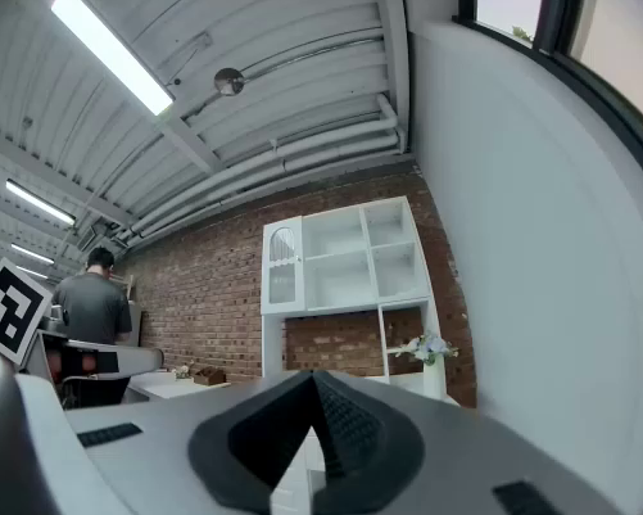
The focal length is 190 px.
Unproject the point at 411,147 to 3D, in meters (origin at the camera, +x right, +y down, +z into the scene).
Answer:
(0.829, -1.029, 1.610)

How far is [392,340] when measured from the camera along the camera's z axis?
3.704ft

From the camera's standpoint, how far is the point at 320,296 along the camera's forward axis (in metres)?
1.31

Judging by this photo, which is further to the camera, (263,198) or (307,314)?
(263,198)

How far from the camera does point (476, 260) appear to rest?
3.053 feet

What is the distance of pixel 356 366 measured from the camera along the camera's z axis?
1126 mm

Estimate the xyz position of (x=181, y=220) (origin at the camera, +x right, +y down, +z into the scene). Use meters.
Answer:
(-1.663, -0.480, 2.000)

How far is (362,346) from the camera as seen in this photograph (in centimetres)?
116.9

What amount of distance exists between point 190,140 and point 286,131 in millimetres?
883

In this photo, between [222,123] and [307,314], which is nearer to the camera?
[307,314]

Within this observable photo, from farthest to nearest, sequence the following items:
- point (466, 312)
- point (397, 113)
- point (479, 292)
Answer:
point (397, 113) → point (466, 312) → point (479, 292)

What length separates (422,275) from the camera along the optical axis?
0.97m

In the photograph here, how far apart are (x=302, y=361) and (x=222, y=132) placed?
2090 mm

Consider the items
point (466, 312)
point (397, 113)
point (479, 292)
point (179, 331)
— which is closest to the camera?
point (479, 292)

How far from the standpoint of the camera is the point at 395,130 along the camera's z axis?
4.468 feet

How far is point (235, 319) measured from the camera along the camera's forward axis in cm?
149.8

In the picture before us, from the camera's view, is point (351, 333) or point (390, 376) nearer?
point (390, 376)

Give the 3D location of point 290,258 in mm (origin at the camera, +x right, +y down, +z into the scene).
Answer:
(-191, 7, 1191)

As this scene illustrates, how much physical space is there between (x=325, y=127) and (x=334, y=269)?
4.382 feet

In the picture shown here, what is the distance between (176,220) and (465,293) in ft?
9.62

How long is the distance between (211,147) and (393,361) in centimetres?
241.6

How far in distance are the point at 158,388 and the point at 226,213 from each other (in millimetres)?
1787

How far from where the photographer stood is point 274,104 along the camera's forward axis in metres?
1.40
